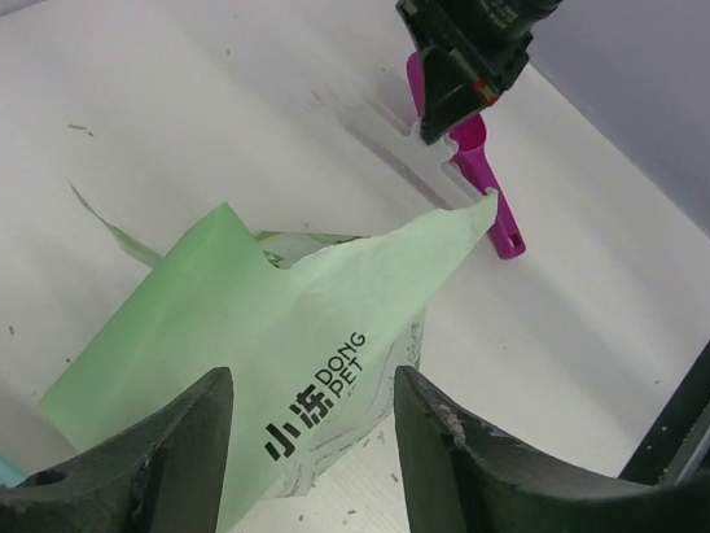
If the gripper moves 1 inch in the direction it points, is it still short of the pale green bag at (285,337), or not?
(1) Yes
(2) No
(1)
Relative to the gripper, how far over to the left or right is the pale green bag at (285,337)? Answer in inches.
Left 0.4 inches.
